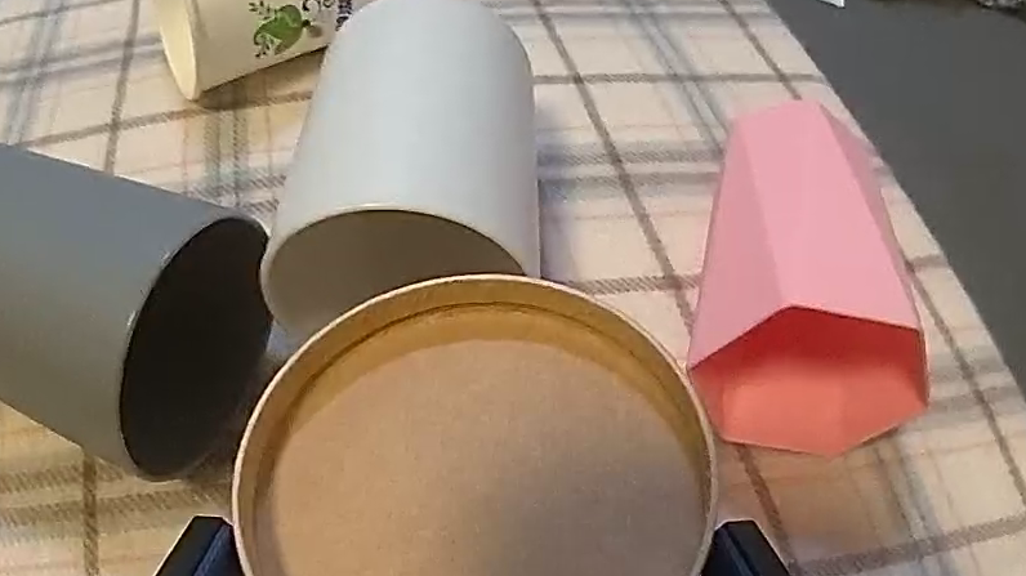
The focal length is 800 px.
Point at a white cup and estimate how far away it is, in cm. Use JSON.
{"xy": [419, 161], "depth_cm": 18.3}
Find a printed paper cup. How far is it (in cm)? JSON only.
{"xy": [264, 0], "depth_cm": 26.3}
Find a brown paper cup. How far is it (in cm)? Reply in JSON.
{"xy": [477, 554], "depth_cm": 11.6}
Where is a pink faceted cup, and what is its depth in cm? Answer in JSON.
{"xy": [806, 284], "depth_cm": 17.7}
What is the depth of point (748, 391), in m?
0.224
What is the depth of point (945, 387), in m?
0.230
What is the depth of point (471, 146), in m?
0.192
